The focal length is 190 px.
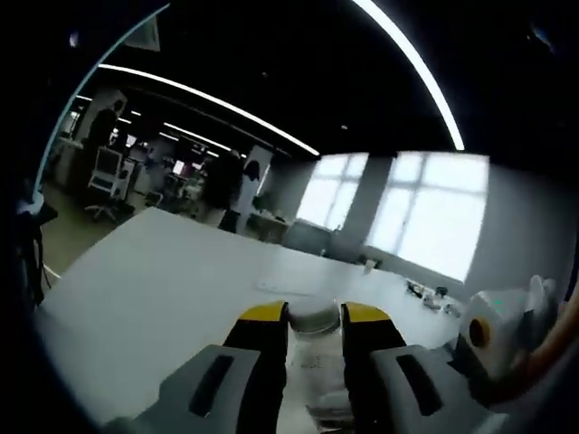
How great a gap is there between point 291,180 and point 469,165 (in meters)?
4.49

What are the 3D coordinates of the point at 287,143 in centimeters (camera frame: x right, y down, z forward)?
(-59.0, -222.3, 506.9)

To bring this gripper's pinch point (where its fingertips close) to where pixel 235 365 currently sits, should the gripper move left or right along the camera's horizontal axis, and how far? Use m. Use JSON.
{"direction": "left", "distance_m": 0.023}

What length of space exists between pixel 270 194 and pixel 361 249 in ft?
13.06

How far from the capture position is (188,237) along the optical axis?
61.1 centimetres

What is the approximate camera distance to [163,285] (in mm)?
281

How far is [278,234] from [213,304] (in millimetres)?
3119

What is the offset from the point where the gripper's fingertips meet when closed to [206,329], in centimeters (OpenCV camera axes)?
(-15.8, 11.9, 11.4)

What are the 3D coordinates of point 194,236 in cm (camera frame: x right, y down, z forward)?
(-44.7, 5.5, 65.6)

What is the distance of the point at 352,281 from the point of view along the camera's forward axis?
943 millimetres

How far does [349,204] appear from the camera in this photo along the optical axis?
3.50m

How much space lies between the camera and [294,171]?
550.0 centimetres

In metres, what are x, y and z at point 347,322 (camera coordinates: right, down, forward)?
(0.020, 0.051, 0.088)

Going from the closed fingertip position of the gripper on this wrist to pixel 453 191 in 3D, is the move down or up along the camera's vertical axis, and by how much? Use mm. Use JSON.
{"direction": "up", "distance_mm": 476}

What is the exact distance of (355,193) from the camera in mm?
3465

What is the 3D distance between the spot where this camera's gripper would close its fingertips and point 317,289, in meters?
0.56

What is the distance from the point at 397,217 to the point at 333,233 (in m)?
1.03

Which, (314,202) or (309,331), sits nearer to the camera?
(309,331)

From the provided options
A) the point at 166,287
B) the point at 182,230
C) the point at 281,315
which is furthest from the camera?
the point at 182,230

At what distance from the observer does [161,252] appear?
396mm

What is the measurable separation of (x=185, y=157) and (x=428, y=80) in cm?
348.7

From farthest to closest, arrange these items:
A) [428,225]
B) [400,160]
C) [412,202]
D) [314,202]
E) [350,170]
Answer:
[314,202], [350,170], [400,160], [412,202], [428,225]

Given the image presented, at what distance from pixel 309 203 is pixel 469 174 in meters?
3.35

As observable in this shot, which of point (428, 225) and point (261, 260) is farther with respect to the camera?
point (428, 225)

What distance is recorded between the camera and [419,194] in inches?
97.58

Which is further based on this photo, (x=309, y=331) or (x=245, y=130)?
(x=245, y=130)

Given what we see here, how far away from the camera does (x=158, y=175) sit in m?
2.39
